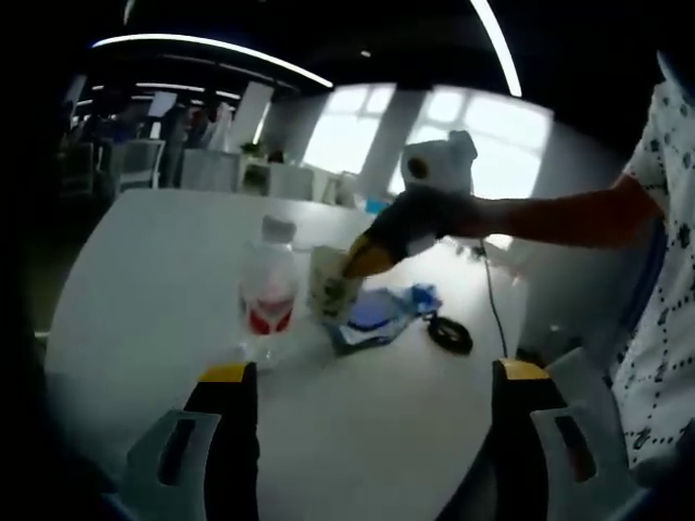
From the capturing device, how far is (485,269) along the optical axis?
4.361 feet

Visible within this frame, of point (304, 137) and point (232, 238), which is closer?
point (232, 238)

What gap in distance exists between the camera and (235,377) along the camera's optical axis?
82 mm

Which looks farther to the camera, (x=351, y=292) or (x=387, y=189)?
(x=387, y=189)

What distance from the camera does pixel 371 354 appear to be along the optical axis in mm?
335

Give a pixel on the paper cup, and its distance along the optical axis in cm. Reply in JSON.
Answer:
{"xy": [330, 284], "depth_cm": 23.4}

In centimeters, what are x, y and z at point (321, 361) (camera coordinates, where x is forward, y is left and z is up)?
(28.6, 6.2, -12.7)

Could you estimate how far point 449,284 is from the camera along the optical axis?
774mm

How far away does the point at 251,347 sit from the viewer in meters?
0.230

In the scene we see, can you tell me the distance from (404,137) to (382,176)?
0.654m

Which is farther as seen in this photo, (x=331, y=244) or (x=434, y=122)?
(x=434, y=122)

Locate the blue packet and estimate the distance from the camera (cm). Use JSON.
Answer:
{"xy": [375, 315], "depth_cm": 41.9}

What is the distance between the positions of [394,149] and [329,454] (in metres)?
3.329

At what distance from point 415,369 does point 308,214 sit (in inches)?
32.01

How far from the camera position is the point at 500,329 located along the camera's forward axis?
1.904 ft

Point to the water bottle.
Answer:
[267,288]

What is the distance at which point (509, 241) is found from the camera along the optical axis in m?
2.075

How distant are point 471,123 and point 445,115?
381mm

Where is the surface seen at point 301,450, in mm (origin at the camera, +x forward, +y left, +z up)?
(162, 64, -176)

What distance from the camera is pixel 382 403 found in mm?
254
